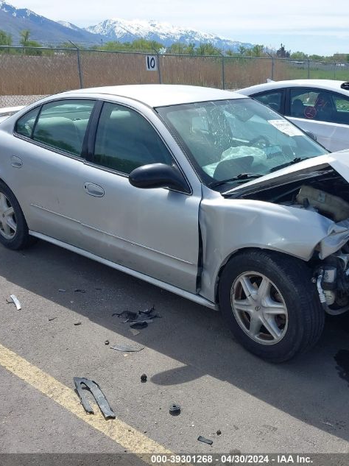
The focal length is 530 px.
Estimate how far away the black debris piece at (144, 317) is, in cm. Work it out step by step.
Endpoints: (129, 326), (156, 310)
Physical span ~ 24.0 cm
Span in pixels = sqrt((156 - 129)**2 + (326 - 310)**2) = 31 px
Distance from the camera = focal length * physical span / span in pixels = 530 * 24.0 / 31 = 410.3 cm
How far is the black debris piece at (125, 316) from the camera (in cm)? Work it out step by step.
Endpoints: (112, 315), (137, 315)
Physical span ~ 20.3 cm
Span in pixels = 137 - 112 = 25 px
Distance from the camera = focal length * physical span / span in pixels = 530 * 20.3 / 25 = 430.4 cm
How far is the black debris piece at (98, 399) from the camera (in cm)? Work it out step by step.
Endpoints: (73, 377), (115, 418)
Physical span ~ 35.5 cm
Span in pixels = sqrt((115 - 73)**2 + (418 - 377)**2) = 59 px
Distance from the camera = focal length * physical span / span in pixels = 530 * 35.5 / 59 = 318.9 cm
